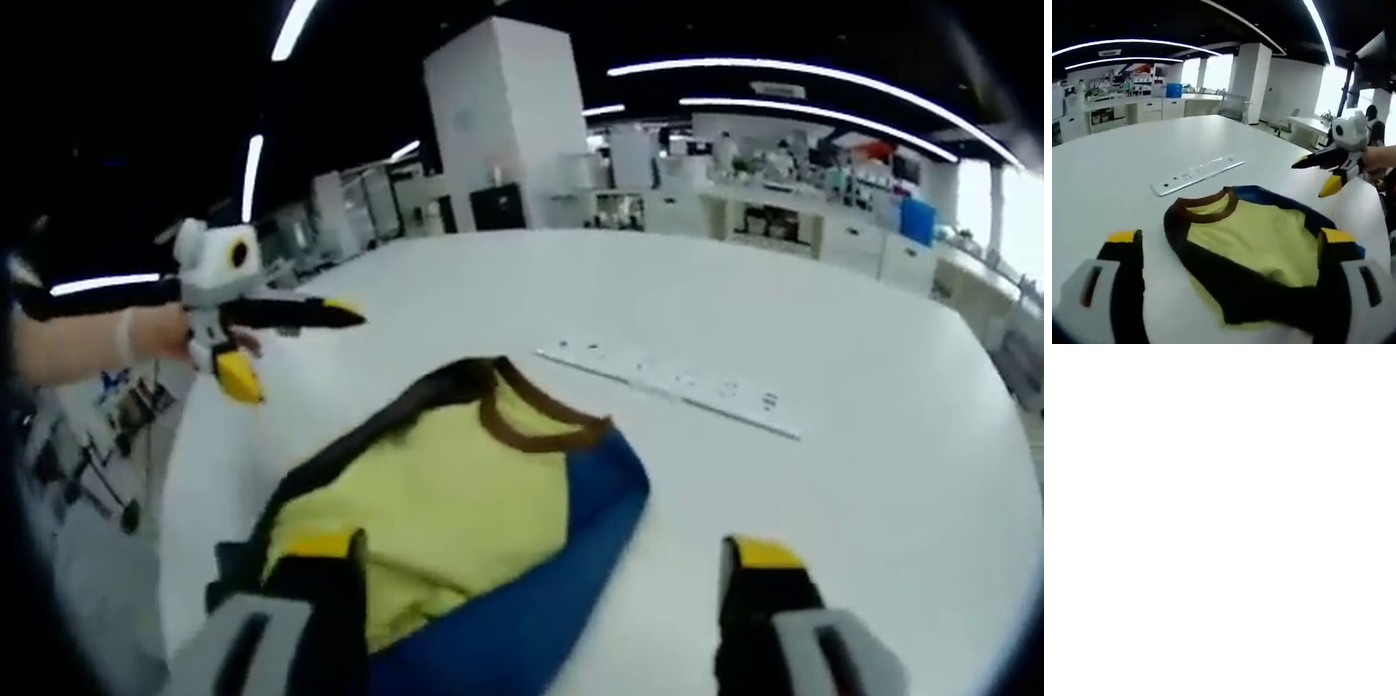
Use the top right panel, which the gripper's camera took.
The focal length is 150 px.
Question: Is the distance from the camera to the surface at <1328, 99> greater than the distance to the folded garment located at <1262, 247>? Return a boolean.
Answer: true

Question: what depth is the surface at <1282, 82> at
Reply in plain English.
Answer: The z-distance from the camera to the surface at <1282, 82> is 416.6 centimetres.

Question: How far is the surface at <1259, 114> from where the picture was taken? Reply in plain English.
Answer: From the viewpoint of this photo, the surface at <1259, 114> is 457.6 centimetres away.

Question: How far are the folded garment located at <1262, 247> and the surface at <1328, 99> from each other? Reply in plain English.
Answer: From the folded garment located at <1262, 247> to the surface at <1328, 99> it is 508.2 centimetres.

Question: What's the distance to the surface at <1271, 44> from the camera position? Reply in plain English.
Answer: From where the picture was taken, the surface at <1271, 44> is about 308.5 centimetres away.

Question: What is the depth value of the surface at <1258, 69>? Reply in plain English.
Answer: Relative to the camera, the surface at <1258, 69> sits at a depth of 355.0 centimetres.

